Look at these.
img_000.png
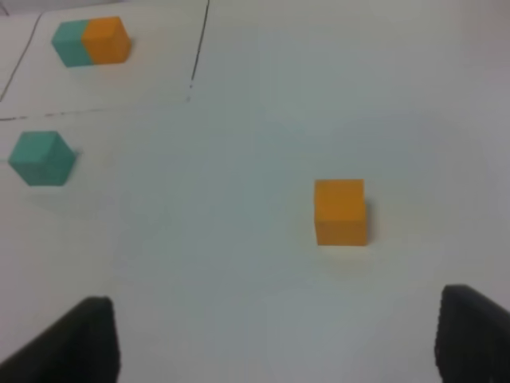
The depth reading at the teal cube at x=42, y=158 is 0.470 m.
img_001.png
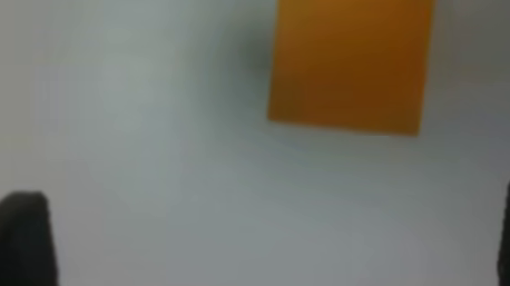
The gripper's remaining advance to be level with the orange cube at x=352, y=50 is 0.060 m.
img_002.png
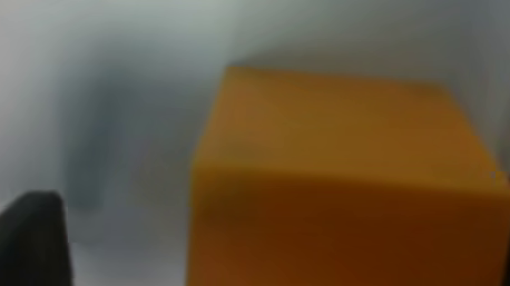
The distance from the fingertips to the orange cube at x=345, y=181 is 0.036 m.
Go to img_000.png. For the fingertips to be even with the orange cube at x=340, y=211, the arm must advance 0.241 m.
